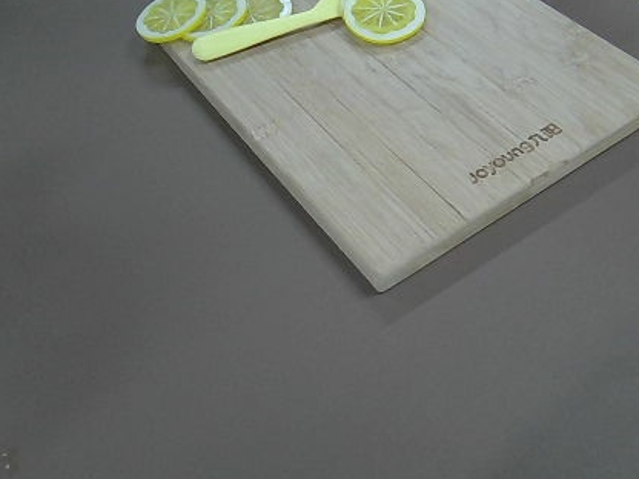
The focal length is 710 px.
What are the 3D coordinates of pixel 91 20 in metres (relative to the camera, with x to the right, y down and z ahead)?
(-0.193, -0.185, 0.613)

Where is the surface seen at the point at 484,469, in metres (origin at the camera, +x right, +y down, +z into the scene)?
(0.079, 0.110, 0.335)

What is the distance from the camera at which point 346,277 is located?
414 millimetres

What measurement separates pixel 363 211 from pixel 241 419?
0.458 ft

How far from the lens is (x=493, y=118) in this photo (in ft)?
1.484

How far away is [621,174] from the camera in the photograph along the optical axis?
0.432 m

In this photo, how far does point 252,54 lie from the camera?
52.5 cm

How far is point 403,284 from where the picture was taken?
405mm

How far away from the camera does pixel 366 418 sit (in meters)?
0.359

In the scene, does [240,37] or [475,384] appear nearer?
[475,384]

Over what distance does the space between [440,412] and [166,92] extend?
323 millimetres

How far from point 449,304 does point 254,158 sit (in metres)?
0.174

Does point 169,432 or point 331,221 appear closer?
point 169,432

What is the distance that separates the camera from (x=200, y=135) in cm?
50.6

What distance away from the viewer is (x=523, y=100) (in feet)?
1.504

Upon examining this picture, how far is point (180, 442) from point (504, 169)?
0.793 feet

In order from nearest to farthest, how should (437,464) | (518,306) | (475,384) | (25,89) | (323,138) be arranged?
(437,464), (475,384), (518,306), (323,138), (25,89)

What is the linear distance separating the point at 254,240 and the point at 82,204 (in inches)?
4.98

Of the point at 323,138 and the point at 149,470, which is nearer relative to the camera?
the point at 149,470

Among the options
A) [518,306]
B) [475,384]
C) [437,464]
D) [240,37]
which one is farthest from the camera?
[240,37]

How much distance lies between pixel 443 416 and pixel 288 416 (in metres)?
0.080

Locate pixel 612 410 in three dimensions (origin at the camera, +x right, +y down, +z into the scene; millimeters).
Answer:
(144, 84, 343)

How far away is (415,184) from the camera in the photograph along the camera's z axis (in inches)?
16.81
